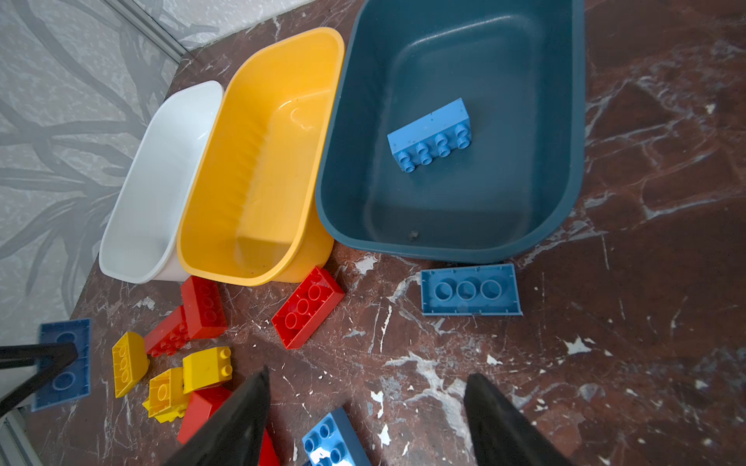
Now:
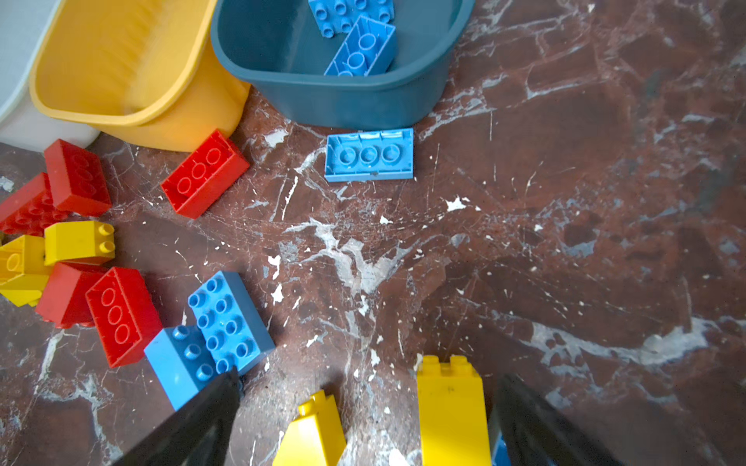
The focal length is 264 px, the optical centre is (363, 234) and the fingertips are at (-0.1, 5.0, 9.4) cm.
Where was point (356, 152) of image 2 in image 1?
[452, 287]
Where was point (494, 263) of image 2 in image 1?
[646, 428]
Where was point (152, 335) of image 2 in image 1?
out of view
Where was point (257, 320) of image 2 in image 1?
[367, 464]
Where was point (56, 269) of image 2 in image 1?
[192, 398]
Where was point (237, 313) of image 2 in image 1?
[349, 461]
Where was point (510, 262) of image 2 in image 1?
[670, 429]
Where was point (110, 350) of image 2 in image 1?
out of view
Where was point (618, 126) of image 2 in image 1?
out of view
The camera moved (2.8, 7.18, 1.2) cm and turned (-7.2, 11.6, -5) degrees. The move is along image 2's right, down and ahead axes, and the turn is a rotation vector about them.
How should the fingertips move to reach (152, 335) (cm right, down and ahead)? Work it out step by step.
Match in image 1: out of view, so can't triangulate
Depth ~ 19.6 cm
Right of the camera ~ -15.7 cm
Down from the camera ~ 7.0 cm
Offset = (right, down, depth) - fingertips = (-15.7, 7.0, 19.6) - (-0.1, 5.0, 9.4) = (-15.6, 2.0, 10.2) cm
Is that point where the fingertips would close? no
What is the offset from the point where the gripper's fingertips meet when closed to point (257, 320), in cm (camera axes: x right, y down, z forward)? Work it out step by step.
Match in image 1: (367, 464)
Lens distortion: small
Without the rotation = (367, 464) rotated by (7.2, -11.6, 5) degrees = (298, 413)
Shift in y = 413 - 320 = 93 px
Pixels from centre = 413 - 234 = 179 px
Depth = (focal length * move down - pixels from centre * move ahead) / shift = (264 * 7.18 - 179 * 1.2) / 93 = (1895.52 - 214.8) / 93 = 1680.72 / 93 = 18.1 cm
Right of the camera ~ -7.3 cm
Down from the camera ~ 5.6 cm
Offset = (right, down, depth) - fingertips = (-7.3, 5.6, 18.1) - (-0.1, 5.0, 9.4) = (-7.2, 0.6, 8.7) cm
Is that point where the fingertips would close? no
